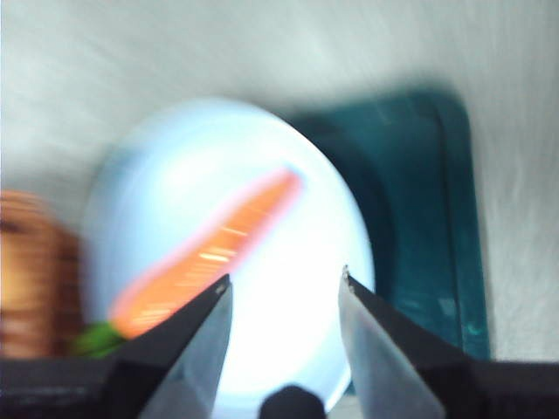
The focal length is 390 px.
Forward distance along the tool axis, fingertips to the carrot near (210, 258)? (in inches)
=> 4.0
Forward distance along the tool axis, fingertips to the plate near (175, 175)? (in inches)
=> 6.0
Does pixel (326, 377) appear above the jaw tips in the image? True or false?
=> false
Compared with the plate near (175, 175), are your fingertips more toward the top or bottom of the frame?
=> bottom
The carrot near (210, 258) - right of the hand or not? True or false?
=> false
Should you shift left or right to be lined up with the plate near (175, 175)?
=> left
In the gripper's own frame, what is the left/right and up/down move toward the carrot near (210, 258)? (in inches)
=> left 1.8, then down 1.6
